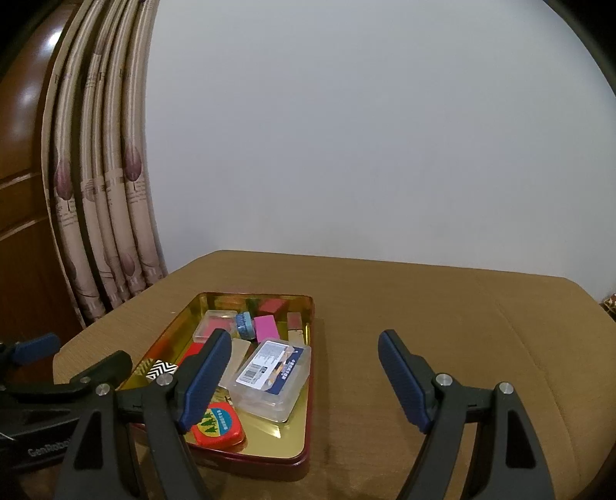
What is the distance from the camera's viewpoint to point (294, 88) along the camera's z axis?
507 mm

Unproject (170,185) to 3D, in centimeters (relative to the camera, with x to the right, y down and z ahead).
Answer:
(-46.9, -25.3, 68.1)

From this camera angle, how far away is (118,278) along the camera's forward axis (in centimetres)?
71.2

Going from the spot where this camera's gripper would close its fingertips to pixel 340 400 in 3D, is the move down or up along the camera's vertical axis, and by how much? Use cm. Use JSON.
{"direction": "down", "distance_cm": 10.8}

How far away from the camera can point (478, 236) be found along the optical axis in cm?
52.3

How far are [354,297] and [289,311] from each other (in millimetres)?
139

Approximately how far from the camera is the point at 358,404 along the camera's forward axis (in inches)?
7.99

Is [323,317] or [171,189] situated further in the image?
[171,189]

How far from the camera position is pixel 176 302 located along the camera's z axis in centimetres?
37.9

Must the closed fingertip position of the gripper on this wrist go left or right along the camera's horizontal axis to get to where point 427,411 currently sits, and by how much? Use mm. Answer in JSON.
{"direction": "right", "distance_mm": 38}

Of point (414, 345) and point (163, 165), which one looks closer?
point (414, 345)

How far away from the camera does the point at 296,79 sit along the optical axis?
0.495 meters

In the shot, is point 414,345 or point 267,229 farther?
point 267,229

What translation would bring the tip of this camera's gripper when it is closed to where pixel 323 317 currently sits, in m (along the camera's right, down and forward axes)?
(0.024, 0.058, 0.244)

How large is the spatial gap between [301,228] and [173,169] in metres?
0.488

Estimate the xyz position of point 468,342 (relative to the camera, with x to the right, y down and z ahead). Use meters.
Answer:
(0.245, 0.128, 0.284)

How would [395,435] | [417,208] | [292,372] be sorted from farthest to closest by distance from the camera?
[417,208] > [292,372] > [395,435]

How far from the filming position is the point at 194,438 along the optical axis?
0.146 meters

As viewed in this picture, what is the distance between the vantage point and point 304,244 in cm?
67.2

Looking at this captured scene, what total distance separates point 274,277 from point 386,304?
0.830 ft

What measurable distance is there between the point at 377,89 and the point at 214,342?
62.9cm

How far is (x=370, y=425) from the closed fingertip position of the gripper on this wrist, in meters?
0.140

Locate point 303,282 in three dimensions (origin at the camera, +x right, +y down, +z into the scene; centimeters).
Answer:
(-0.9, 5.0, 50.6)

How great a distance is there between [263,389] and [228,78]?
30.27 inches

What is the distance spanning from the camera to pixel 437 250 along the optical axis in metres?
0.568

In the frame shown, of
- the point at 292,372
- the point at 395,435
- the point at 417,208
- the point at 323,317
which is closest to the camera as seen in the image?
the point at 395,435

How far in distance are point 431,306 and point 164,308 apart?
1.599 ft
